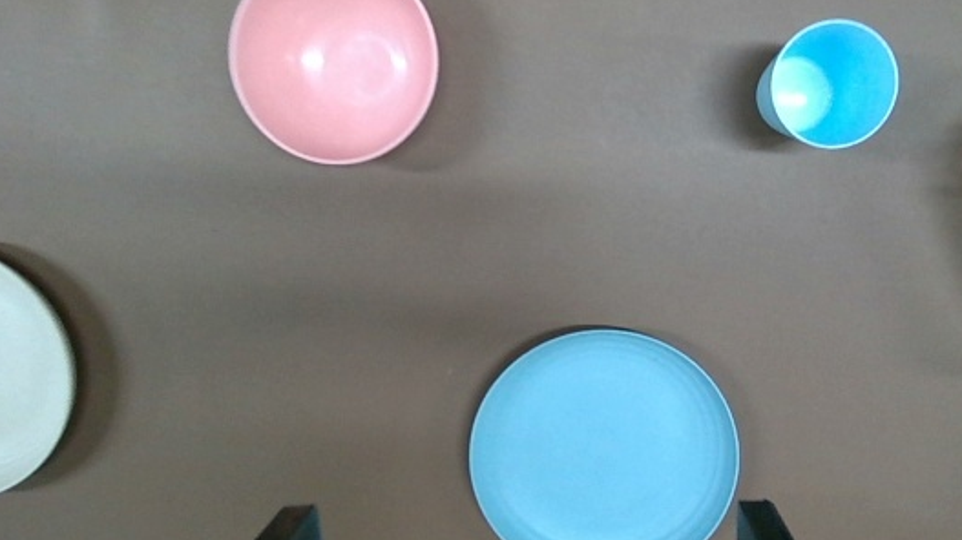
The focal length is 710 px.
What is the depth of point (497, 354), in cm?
53.2
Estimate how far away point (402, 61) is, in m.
0.485
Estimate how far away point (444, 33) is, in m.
0.498
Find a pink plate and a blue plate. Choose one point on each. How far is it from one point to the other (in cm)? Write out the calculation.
Pink plate: at (331, 41), depth ≈ 48.4 cm
Blue plate: at (603, 460), depth ≈ 53.8 cm
Difference in the image plane ≈ 35.8 cm
Depth difference = 53.8 - 48.4 = 5.4 cm
Distance = √(difference in the image plane² + depth difference²) = √(35.8² + 5.4²) = 36.2 cm
